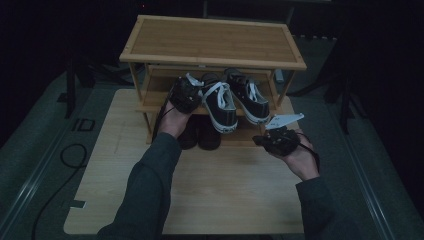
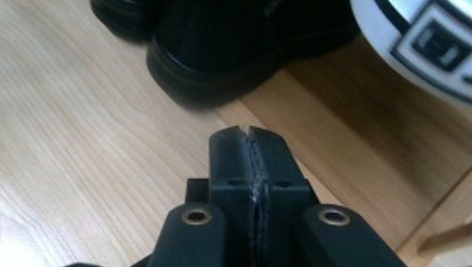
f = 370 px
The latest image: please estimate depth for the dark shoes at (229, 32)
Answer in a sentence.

Its depth is about 10.3 in.

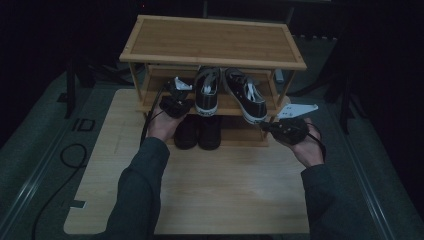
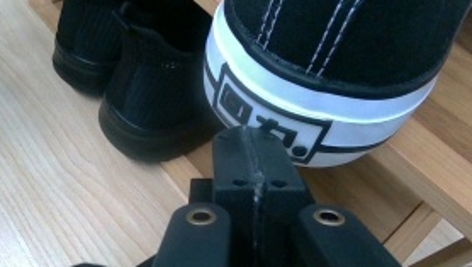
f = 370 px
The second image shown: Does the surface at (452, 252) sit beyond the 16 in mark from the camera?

nope

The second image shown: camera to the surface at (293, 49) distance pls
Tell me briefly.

About 12.9 in.

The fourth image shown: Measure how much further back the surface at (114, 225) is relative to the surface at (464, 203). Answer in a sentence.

Depth difference is 6.2 in.

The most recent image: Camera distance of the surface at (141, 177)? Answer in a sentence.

It's 12.5 in away.

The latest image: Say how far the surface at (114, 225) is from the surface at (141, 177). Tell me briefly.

Estimated: 1.9 in.

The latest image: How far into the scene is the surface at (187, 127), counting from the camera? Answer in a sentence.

I'd say 12.1 in.

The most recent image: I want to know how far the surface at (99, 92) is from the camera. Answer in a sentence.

The camera is 13.4 in from the surface at (99, 92).

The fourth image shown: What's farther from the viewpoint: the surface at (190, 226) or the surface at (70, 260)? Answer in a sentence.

I think the surface at (70, 260).

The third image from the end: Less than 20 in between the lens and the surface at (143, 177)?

yep

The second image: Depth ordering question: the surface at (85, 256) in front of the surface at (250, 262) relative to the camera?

nope

